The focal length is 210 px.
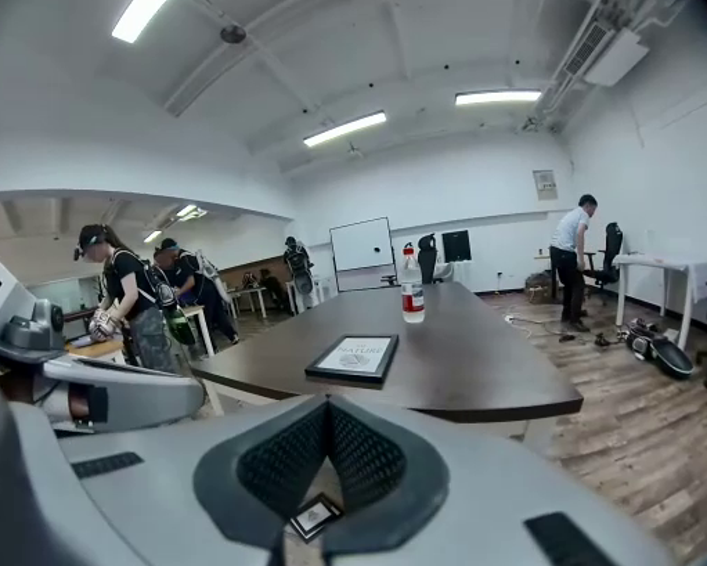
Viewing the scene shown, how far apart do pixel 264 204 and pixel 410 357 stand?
4.021m

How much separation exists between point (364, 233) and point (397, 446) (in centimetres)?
415.6

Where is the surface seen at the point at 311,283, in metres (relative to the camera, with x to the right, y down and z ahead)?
(-0.783, -0.004, 3.885)

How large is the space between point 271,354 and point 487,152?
4.658 meters

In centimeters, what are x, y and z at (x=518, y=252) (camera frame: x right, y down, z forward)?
(308.0, -59.1, 342.2)

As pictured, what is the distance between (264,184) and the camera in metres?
3.620

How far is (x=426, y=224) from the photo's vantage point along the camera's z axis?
3.813 m

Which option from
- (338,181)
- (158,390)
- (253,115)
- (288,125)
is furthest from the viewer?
(338,181)

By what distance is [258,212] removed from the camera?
3.489 metres

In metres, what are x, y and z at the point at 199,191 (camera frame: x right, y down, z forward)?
(-2.117, -1.325, 2.361)

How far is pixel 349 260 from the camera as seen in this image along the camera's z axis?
424.9cm

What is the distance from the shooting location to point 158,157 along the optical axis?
1736mm

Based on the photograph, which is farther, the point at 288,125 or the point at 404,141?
the point at 404,141

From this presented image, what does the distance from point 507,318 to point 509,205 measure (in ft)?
7.285

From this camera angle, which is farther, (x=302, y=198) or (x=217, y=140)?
(x=302, y=198)

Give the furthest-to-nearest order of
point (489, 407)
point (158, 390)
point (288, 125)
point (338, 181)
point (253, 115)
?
point (338, 181)
point (288, 125)
point (253, 115)
point (489, 407)
point (158, 390)

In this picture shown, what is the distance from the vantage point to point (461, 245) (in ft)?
10.555

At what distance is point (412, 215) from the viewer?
3842 millimetres

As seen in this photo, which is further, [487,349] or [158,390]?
[487,349]

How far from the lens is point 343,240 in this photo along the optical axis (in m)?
4.224

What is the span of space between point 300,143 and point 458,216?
3.192 meters

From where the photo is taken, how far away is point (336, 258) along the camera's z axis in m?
4.325

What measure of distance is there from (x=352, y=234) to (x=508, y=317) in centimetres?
303.9
